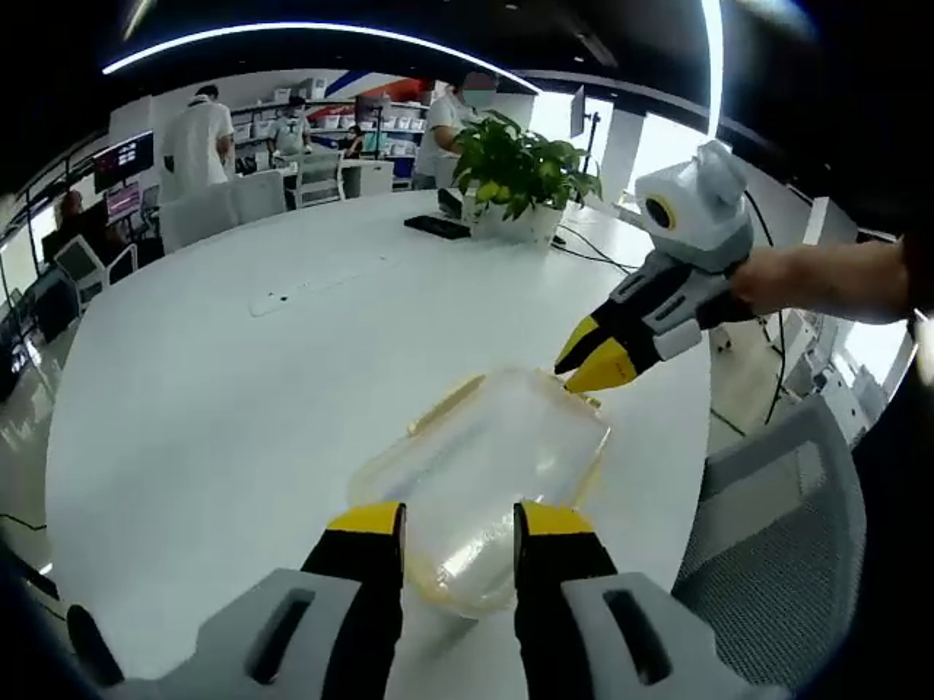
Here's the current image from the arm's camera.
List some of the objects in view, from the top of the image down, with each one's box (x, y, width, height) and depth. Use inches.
1. computer monitor: [569, 86, 16, 53], 64.3 in
2. computer monitor: [355, 95, 36, 30], 116.9 in
3. green potted plant: [454, 111, 147, 134], 24.5 in
4. gray mesh chair: [296, 150, 48, 59], 92.5 in
5. gray mesh chair: [231, 169, 55, 56], 29.3 in
6. black phone: [438, 188, 25, 31], 32.1 in
7. black phone: [404, 216, 66, 25], 27.8 in

